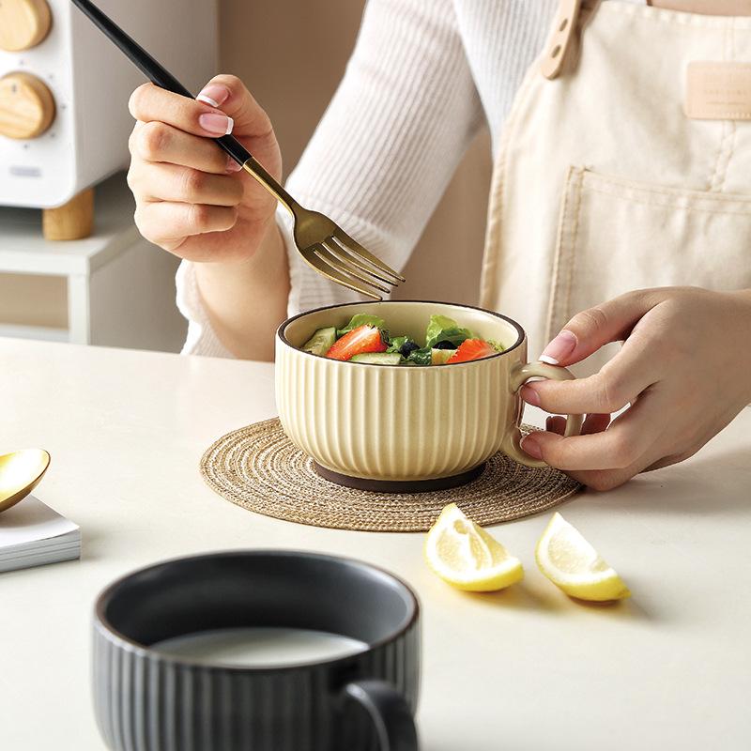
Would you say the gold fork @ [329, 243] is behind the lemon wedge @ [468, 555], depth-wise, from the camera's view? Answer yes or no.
yes
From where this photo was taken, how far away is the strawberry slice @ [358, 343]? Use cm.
about 83.3 centimeters
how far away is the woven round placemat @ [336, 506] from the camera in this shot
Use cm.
about 80.4 centimeters
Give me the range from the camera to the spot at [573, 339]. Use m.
about 0.828 meters
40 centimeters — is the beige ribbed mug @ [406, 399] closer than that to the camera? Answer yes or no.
no
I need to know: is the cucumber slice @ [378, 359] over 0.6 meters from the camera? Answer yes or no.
yes
